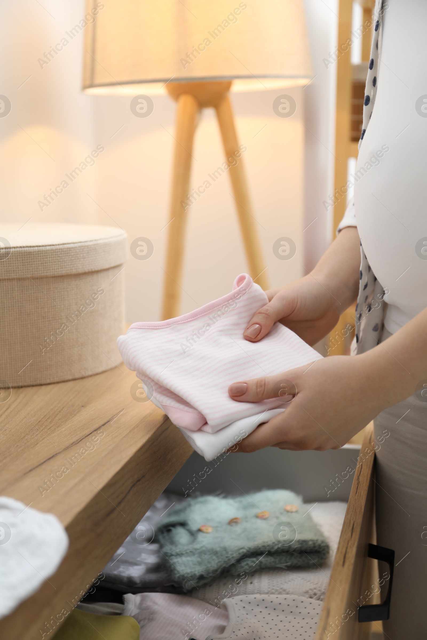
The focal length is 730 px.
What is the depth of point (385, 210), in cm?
67.8
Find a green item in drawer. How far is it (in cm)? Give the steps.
Pixel: (239, 536)
Edges: (161, 544), (317, 528)
Size in the image = sqrt((317 - 161)^2 + (544 - 528)^2) = 157 px
Physical size: about 18.1 cm
Distance = focal length * physical size / size in the image = 730 * 18.1 / 157 = 84.2 cm
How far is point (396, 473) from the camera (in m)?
0.750
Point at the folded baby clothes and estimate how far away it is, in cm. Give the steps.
Pixel: (211, 358)
Edges: (138, 376), (299, 339)
Size in the image = sqrt((299 - 138)^2 + (376 - 339)^2) = 165 px
Physical size: about 15.9 cm
Distance = focal length * physical size / size in the image = 730 * 15.9 / 165 = 70.3 cm
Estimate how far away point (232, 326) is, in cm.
73.8
